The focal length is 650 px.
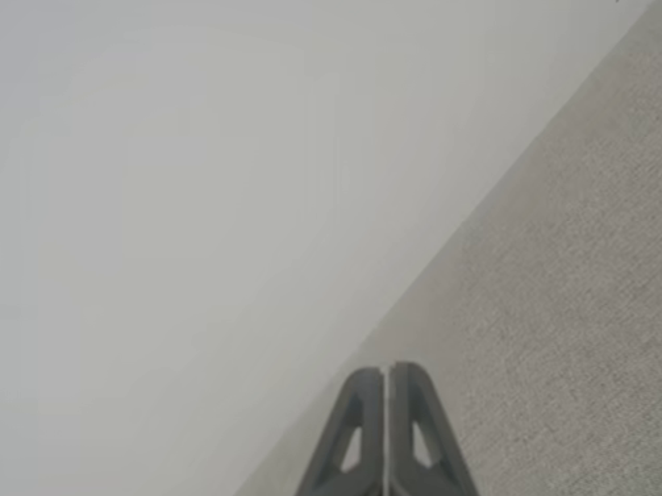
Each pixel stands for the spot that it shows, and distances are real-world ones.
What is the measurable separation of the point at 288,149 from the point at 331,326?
21.3 cm

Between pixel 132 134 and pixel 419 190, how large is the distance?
0.278 metres

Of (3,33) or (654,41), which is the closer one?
(654,41)

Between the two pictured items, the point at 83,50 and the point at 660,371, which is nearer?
the point at 660,371

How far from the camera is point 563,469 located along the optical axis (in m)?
0.229

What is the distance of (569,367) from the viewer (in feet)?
0.830

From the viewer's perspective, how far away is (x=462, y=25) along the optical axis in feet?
1.861

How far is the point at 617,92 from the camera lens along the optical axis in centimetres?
34.5

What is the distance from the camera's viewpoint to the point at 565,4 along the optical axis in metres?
0.552

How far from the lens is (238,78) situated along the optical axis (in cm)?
59.5

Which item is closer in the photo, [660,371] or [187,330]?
[660,371]

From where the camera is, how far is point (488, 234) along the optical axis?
0.391m

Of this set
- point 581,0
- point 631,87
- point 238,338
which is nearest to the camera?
point 631,87

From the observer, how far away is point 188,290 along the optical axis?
0.706 metres

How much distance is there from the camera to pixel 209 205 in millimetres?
657

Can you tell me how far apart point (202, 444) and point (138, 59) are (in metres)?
0.475

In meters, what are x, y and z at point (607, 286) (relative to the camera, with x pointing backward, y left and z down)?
(-0.258, -0.113, 0.016)

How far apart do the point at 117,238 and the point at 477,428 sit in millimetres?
488

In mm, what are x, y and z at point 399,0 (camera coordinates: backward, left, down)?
(-561, -59, -213)

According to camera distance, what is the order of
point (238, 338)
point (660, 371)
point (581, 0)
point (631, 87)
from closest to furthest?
point (660, 371), point (631, 87), point (581, 0), point (238, 338)

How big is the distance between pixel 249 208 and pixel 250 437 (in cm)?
31.9

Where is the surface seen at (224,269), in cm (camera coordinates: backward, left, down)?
(-69.4, 11.2, 2.2)

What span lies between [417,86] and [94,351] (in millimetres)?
457
